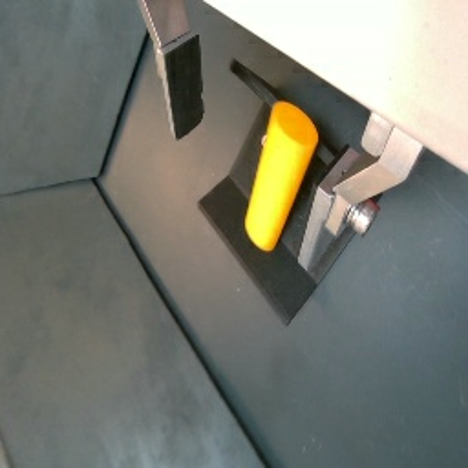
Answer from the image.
The peg is approximately 1.3 inches in width.
From where the picture was taken, the peg is about 7.7 inches away.
